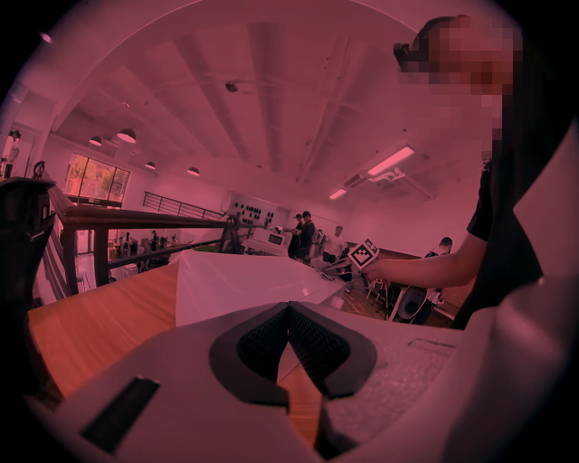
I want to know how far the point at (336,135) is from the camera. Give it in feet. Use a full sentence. The range from the camera to the point at (336,135) is 8.6 ft.
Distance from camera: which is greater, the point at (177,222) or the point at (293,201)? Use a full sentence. From the camera's viewpoint, the farther of the point at (177,222) and the point at (293,201) is the point at (293,201).
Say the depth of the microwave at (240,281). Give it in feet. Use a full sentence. In this image, the depth of the microwave at (240,281) is roughly 0.8 ft.
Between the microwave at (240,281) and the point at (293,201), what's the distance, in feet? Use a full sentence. From the microwave at (240,281) to the point at (293,201) it is 18.7 ft.
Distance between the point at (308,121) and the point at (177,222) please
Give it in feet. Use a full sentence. Measured point to point, the point at (308,121) and the point at (177,222) are 10.6 ft apart.
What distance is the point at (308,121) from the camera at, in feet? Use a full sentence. From where the picture was taken, the point at (308,121) is about 8.4 ft away.
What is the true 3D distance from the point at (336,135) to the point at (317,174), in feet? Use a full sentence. The point at (317,174) lies at a distance from the point at (336,135) of about 7.2 ft.
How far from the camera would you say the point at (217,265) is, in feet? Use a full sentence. From the lens, the point at (217,265) is about 1.0 ft away.
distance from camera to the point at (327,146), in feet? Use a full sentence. The point at (327,146) appears at a camera distance of 10.5 ft.
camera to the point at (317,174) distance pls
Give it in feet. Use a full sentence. The estimated depth of the point at (317,174) from the camera is 15.8 ft.
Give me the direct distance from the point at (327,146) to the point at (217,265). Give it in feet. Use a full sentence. Taking depth into account, the point at (327,146) and the point at (217,265) are 12.8 ft apart.
